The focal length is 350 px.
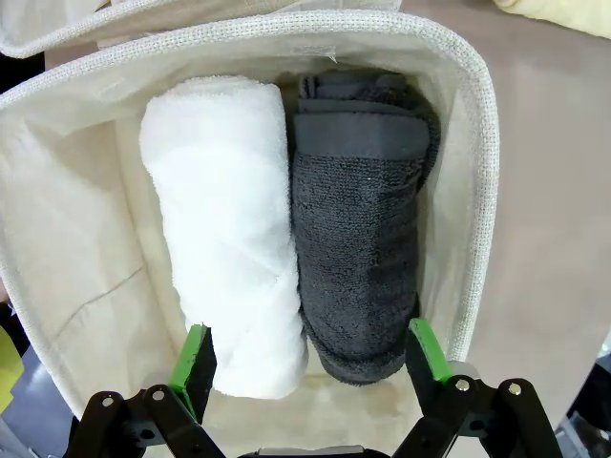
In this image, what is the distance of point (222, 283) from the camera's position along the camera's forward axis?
0.184m

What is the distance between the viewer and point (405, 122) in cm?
14.1

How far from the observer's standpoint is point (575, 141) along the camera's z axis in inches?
8.95

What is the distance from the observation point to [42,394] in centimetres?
148.9

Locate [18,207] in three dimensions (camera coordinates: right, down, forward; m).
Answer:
(-0.147, -0.014, 0.134)

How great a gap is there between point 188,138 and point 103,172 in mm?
97

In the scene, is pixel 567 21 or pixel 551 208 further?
pixel 551 208

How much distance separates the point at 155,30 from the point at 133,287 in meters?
0.187

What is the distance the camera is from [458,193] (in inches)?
5.01

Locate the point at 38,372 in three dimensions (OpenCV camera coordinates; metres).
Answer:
(-1.498, 0.776, 1.420)

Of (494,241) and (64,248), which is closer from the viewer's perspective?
(64,248)

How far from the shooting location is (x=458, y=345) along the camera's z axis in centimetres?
13.7

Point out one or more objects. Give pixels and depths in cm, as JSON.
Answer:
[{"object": "white towel", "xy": [224, 259], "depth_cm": 17.7}, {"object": "dark grey towel", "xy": [359, 247], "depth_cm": 16.2}]

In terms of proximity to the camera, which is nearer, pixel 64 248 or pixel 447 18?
pixel 64 248

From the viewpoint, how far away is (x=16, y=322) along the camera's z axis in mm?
1163

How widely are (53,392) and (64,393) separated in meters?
2.028

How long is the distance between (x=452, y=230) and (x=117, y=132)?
0.227 meters

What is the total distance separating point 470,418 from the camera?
0.085 metres
